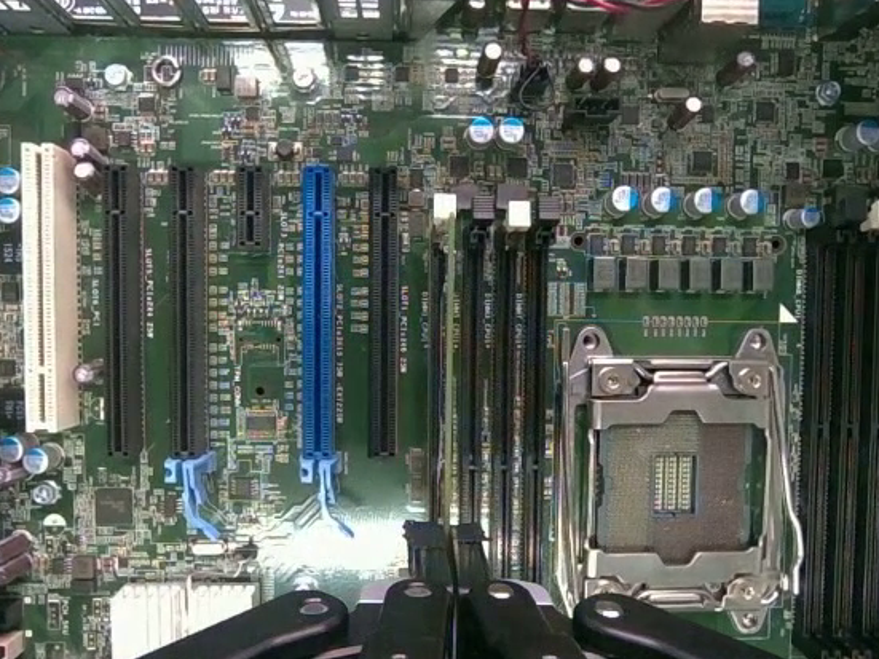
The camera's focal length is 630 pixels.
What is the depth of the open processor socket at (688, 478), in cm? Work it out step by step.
Real size ≈ 7.6 cm
Endpoints: (560, 476), (789, 481)
Apparent size = sqrt((789 - 560)^2 + (481 - 476)^2) = 229 px
Distance from the camera = focal length * real size / apparent size = 630 * 7.6 / 229 = 20.9 cm
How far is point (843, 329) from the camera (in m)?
0.205
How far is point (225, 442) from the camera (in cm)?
20.1
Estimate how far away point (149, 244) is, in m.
0.198
